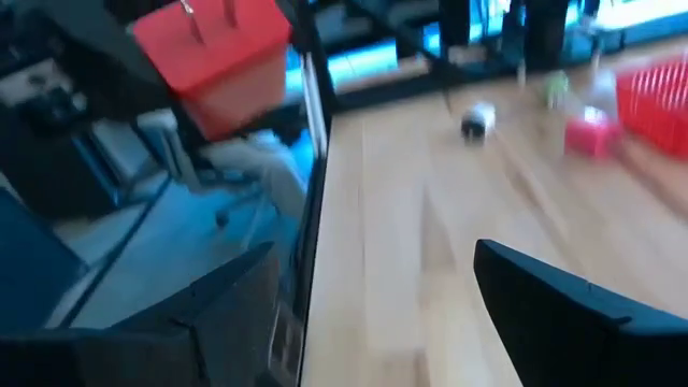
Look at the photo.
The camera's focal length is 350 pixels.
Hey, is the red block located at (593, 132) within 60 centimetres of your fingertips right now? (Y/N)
Y.
